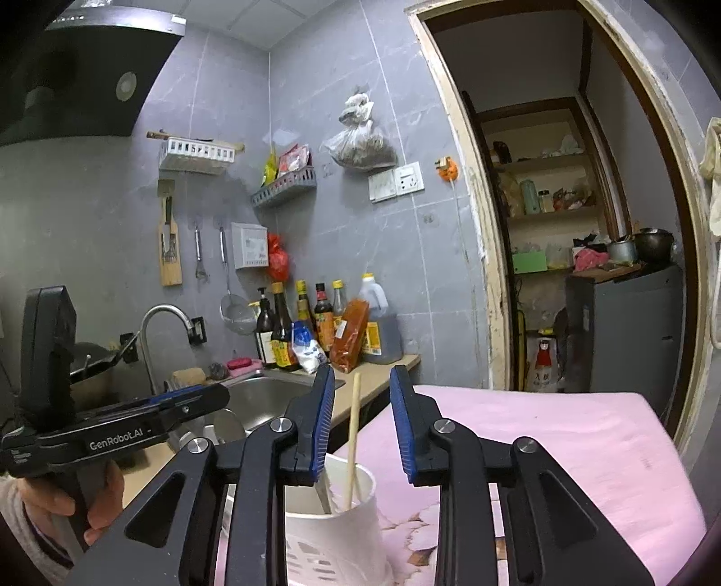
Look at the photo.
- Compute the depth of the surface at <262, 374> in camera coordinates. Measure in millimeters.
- About 798 mm.
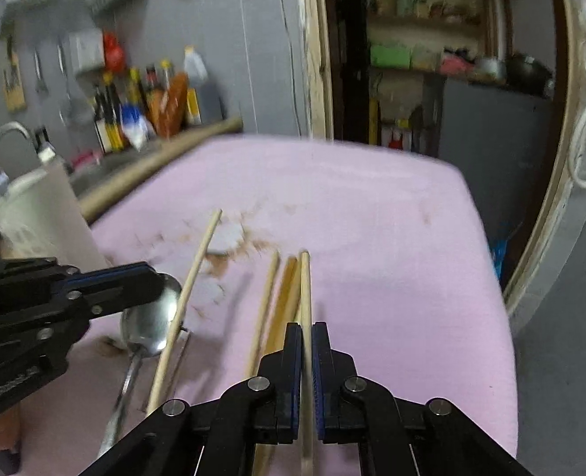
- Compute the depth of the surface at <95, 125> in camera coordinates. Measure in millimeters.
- About 670 mm.
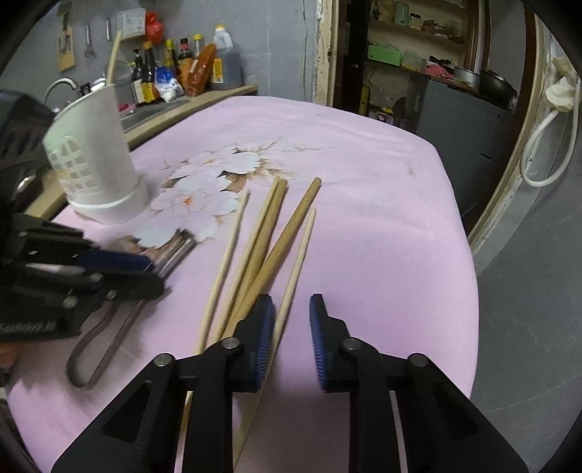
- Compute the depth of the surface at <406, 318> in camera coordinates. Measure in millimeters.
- About 114 mm.
